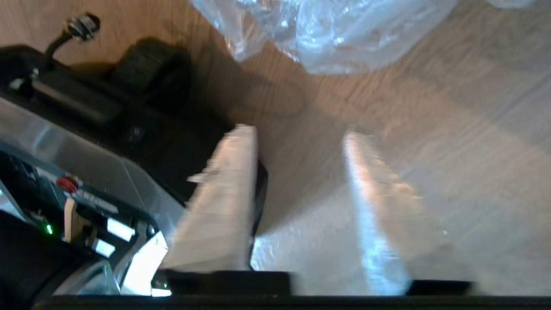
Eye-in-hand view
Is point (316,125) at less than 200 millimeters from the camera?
no
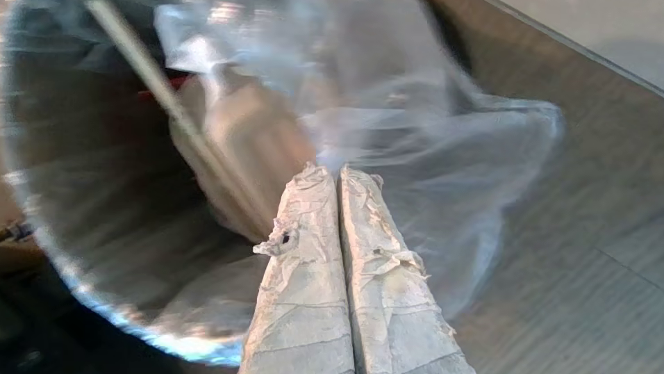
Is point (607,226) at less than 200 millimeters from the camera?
no
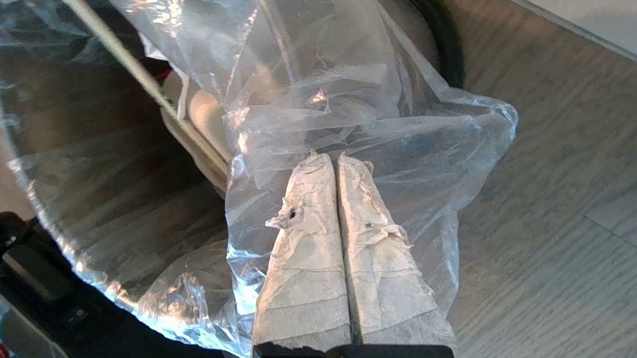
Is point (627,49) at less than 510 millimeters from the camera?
yes
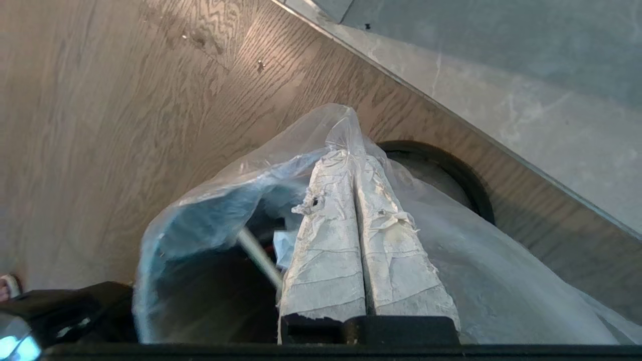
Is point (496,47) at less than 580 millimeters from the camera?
yes
